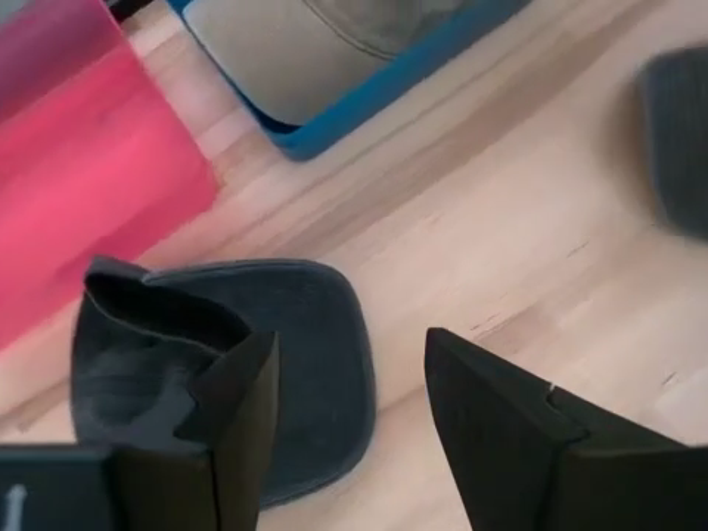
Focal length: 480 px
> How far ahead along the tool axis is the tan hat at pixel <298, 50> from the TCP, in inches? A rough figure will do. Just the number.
10
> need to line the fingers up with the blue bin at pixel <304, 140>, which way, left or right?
left
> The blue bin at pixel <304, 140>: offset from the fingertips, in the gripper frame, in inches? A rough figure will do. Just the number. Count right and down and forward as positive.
(-1, -1, 9)
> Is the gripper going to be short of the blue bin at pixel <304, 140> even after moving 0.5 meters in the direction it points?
no
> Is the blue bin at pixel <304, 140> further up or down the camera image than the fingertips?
up
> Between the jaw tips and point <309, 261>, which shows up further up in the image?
point <309, 261>
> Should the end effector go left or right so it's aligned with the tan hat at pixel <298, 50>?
left
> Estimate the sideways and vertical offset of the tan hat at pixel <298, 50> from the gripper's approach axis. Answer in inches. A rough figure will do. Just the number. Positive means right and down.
(-1, -3)
